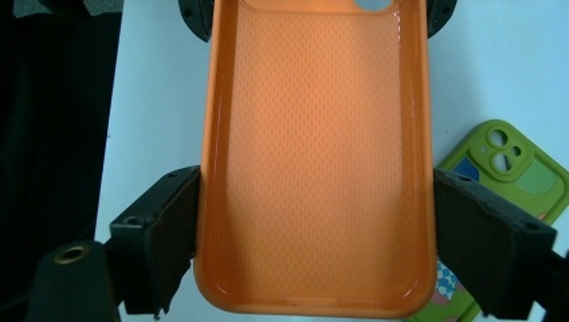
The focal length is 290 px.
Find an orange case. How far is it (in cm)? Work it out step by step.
Location: (317, 220)
Opposite edges: (203, 158), (431, 158)
Span in the image = 431 - 203 = 228 px
True span ≈ 6.7 cm
Depth = focal length * true span / span in the image = 290 * 6.7 / 228 = 8.5 cm
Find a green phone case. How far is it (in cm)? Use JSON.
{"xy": [497, 157], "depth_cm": 20.0}
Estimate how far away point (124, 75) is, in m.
0.23
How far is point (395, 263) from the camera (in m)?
0.09
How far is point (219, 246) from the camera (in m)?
0.09
